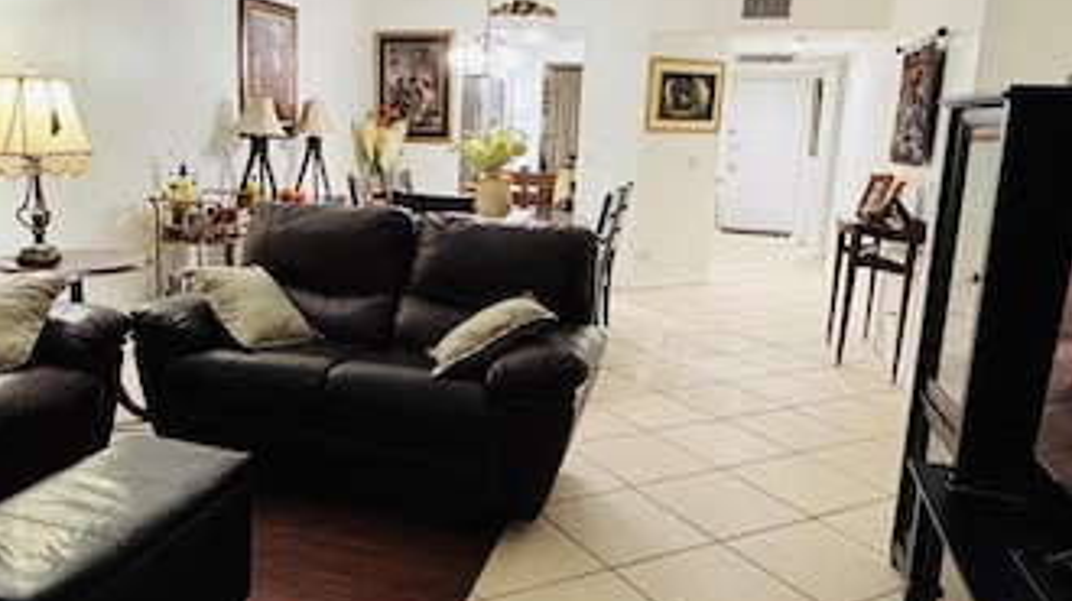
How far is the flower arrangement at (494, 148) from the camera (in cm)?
462.5
